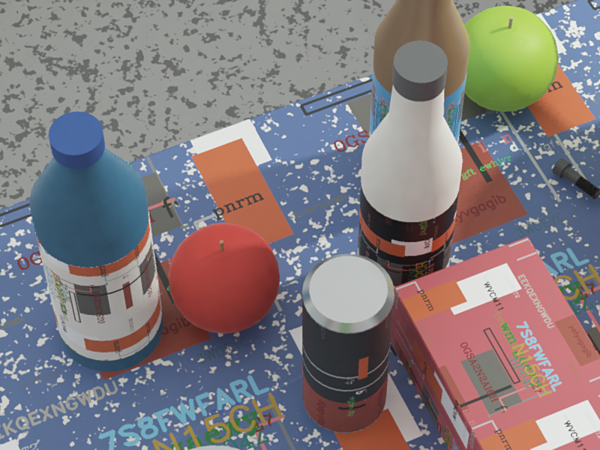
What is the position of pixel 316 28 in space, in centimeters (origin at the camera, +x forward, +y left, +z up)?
(210.1, -1.9, 23.6)

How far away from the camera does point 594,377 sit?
3.435 ft

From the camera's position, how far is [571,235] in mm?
1180

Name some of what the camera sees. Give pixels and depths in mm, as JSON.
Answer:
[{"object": "bottle", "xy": [411, 172], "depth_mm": 1018}, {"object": "bolt", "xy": [575, 178], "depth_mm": 1195}]

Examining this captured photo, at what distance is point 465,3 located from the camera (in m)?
2.123

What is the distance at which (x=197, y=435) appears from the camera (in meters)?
1.099

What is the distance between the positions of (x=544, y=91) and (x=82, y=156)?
38.5cm

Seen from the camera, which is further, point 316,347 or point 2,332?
point 2,332

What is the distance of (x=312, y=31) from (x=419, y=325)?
1.074 meters

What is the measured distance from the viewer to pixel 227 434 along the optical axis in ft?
3.606

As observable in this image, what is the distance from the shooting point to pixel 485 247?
3.857 feet

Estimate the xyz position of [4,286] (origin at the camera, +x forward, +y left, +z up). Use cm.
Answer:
(116.0, 19.6, -4.1)

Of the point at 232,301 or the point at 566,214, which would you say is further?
the point at 566,214

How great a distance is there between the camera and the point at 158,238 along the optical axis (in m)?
1.180

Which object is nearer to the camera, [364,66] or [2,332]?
[2,332]

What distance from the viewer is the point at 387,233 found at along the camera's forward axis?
3.497 feet

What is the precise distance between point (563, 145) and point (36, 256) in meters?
0.372

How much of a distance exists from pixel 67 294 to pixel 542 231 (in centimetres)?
33.3
